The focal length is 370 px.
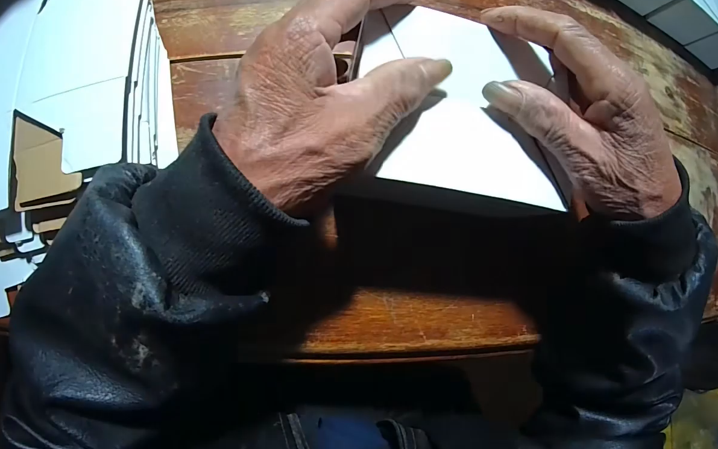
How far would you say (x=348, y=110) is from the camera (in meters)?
0.132

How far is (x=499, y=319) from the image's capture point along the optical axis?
0.823 feet

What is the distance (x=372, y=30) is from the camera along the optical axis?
15.9 cm

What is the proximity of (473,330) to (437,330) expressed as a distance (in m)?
0.028

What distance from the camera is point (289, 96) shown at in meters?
0.124

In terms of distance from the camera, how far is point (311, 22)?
12.3 centimetres

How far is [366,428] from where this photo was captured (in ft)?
0.992

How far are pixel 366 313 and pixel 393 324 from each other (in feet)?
0.067

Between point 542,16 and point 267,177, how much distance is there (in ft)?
0.476

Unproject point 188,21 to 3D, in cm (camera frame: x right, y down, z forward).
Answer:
(-12.3, -15.3, 22.3)

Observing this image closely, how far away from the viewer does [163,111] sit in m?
0.214

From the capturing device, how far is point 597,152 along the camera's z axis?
144 millimetres

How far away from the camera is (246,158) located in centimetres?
12.3

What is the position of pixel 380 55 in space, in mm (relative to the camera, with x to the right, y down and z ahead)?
(10, -79, 159)

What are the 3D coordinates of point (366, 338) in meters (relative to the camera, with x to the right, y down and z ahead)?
(0.005, 0.074, 0.235)

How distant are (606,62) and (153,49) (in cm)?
26.7
